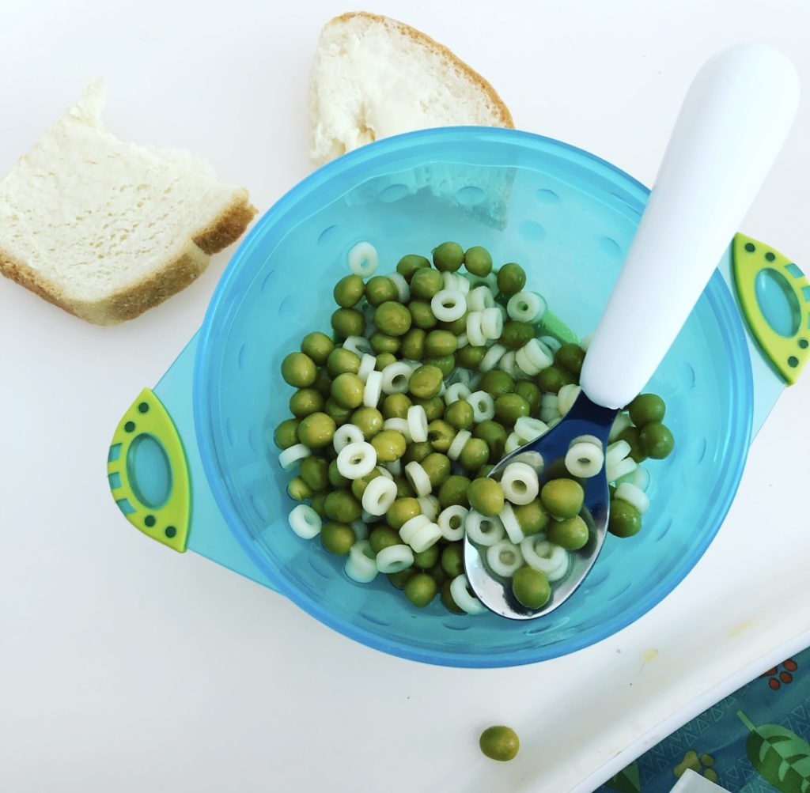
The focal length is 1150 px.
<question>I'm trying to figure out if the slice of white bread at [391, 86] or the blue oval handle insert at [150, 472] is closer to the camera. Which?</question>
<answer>blue oval handle insert</answer>
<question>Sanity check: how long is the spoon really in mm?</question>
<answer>118</answer>
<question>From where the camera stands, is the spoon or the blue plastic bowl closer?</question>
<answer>spoon</answer>
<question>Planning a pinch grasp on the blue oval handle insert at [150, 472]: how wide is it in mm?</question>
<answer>19</answer>
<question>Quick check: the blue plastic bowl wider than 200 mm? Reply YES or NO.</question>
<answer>NO</answer>
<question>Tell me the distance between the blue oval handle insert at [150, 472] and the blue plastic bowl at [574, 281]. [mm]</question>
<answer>125</answer>
